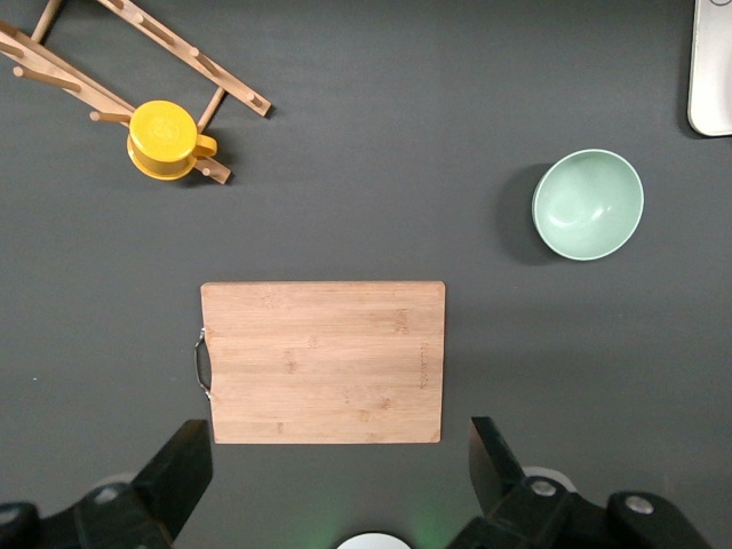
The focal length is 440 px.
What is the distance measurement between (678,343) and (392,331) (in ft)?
1.358

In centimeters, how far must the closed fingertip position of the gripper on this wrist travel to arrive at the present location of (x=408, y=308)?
44.6

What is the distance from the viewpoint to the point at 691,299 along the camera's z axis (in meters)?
0.620

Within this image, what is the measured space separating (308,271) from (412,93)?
270 millimetres

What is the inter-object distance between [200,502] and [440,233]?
54.7 centimetres

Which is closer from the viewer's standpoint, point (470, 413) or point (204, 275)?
point (204, 275)

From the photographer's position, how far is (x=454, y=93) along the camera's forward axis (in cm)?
56.6

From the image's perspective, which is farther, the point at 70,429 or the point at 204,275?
the point at 70,429

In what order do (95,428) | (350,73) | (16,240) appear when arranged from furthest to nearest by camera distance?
(95,428) → (16,240) → (350,73)

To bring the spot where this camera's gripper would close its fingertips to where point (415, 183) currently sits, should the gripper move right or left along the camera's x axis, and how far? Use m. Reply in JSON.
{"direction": "right", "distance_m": 0.072}

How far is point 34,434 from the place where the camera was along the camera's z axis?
0.655 m

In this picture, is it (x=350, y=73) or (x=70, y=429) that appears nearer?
(x=350, y=73)

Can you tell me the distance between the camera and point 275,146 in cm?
57.8

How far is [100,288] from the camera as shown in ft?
2.010

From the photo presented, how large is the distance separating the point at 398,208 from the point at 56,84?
0.409 m

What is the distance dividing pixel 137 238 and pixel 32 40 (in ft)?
0.864

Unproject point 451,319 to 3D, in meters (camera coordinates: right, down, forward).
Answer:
(0.115, 0.057, 0.624)

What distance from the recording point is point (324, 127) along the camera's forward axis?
573 millimetres

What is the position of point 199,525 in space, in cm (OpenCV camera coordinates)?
(-26.5, 38.5, 68.7)

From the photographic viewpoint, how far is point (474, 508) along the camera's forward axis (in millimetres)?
683

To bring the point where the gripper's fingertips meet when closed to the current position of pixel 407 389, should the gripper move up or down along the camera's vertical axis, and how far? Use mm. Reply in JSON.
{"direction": "down", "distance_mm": 95}

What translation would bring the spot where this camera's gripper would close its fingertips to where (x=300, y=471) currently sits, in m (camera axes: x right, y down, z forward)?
(-0.095, 0.229, 0.505)

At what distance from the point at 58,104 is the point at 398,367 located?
1.855ft

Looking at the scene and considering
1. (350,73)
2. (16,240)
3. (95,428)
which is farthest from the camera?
(95,428)

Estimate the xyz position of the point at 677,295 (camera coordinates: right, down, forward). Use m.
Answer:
(0.434, 0.023, 0.619)

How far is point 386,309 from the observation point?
1.989 feet

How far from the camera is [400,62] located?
1.831 feet
